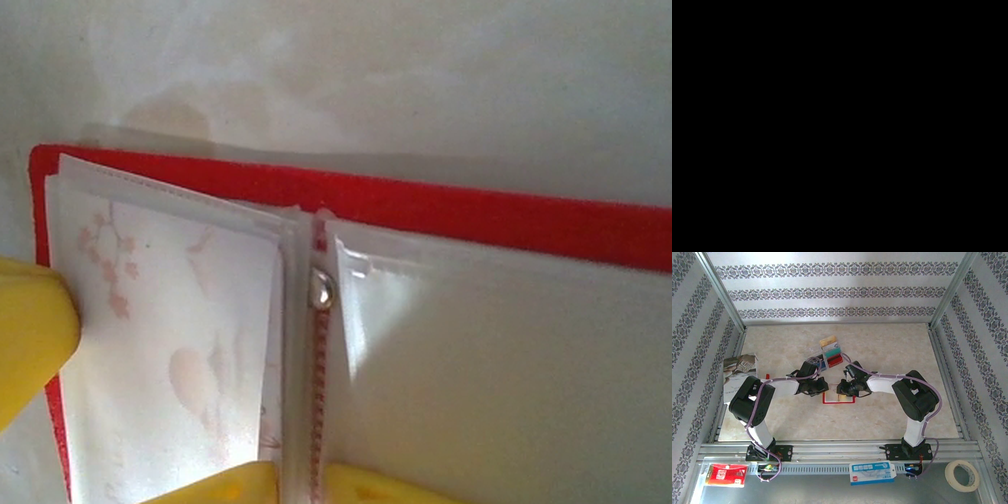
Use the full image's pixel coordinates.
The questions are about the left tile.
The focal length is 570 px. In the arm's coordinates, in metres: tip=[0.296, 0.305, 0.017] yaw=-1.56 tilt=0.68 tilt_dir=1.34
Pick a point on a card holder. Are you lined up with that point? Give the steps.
Card holder: at (529, 218)
Going straight down, the gripper lands at: (301, 489)
Offset right in the image ≈ 0.031 m
Offset up in the image ≈ 0.048 m
Image right, in the arm's axes = (cos(yaw), sin(yaw)) = (cos(-1.56), sin(-1.56)) = (0.011, -1.000)
Image up, in the arm's axes = (-sin(yaw), cos(yaw)) = (1.000, 0.011)
Move = offset right · image right + offset up · image up = 0.031 · (0.011, -1.000) + 0.048 · (1.000, 0.011) = (0.048, -0.030) m
New position = tip + move = (0.296, 0.305) + (0.048, -0.030) = (0.344, 0.275) m
Length of the move = √(0.048² + (-0.030)²) = 0.057 m
Lined up (within 0.02 m)? 0.057 ≥ 0.02, so no
